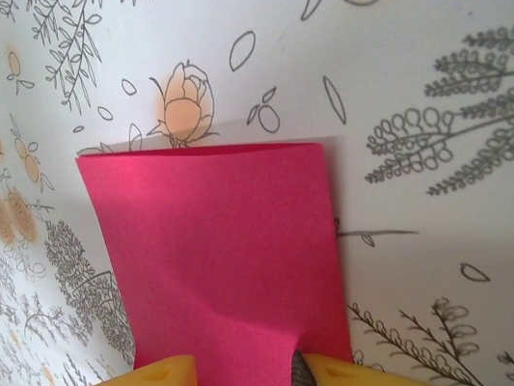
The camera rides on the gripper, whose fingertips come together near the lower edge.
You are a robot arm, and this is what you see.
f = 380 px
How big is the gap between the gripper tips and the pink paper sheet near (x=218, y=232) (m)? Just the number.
0.035
